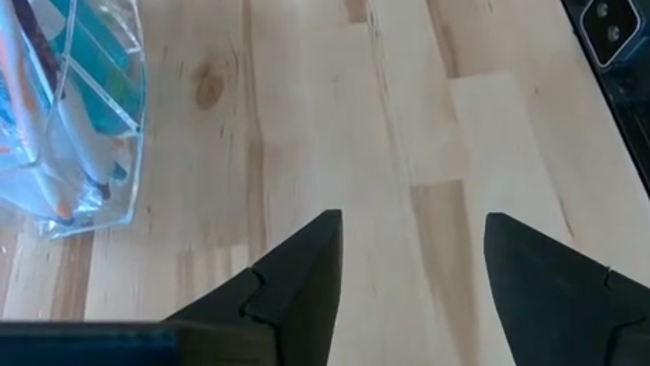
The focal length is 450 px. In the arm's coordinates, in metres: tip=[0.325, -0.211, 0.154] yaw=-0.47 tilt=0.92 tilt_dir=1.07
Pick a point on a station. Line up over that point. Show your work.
Station: pixel (38, 88)
Spot straight below the gripper: (384, 345)
Gap right in the picture ≈ -0.145 m
Gap up in the picture ≈ 0.079 m
Picture right, in the arm's axes = (cos(yaw), sin(yaw)) = (cos(-0.47), sin(-0.47)) = (0.892, -0.453)
Picture up, in the arm's axes = (-sin(yaw), cos(yaw)) = (0.453, 0.892)
Move = gap right × picture right + gap up × picture up = -0.145 × (0.892, -0.453) + 0.079 × (0.453, 0.892) = (-0.094, 0.136) m
New position = tip + move = (0.325, -0.211) + (-0.094, 0.136) = (0.231, -0.075) m
Distance to move = √((-0.094)² + 0.136²) = 0.165 m
Lined up before moving (within 0.02 m)? 0.165 ≥ 0.02, so no
